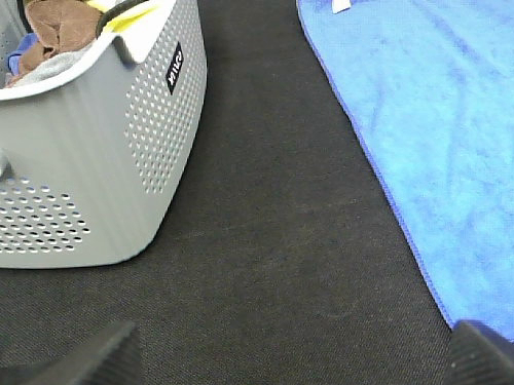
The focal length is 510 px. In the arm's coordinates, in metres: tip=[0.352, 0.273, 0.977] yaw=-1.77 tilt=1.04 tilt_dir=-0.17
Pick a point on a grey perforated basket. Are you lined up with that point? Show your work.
Grey perforated basket: pixel (81, 175)
Where the gripper would land if it went straight down: below the image
Gap right in the image ≈ -0.154 m
Gap up in the image ≈ 0.202 m
Image right, in the arm's axes = (cos(yaw), sin(yaw)) = (cos(-1.77), sin(-1.77)) = (-0.198, -0.980)
Image up, in the arm's axes = (-sin(yaw), cos(yaw)) = (0.980, -0.198)
Move = gap right * image right + gap up * image up = -0.154 * (-0.198, -0.980) + 0.202 * (0.980, -0.198) = (0.228, 0.111) m
New position = tip + move = (0.352, 0.273) + (0.228, 0.111) = (0.580, 0.384) m
Distance to move = sqrt(0.228^2 + 0.111^2) = 0.254 m
Lined up (within 0.02 m)? 0.254 >= 0.02, so no
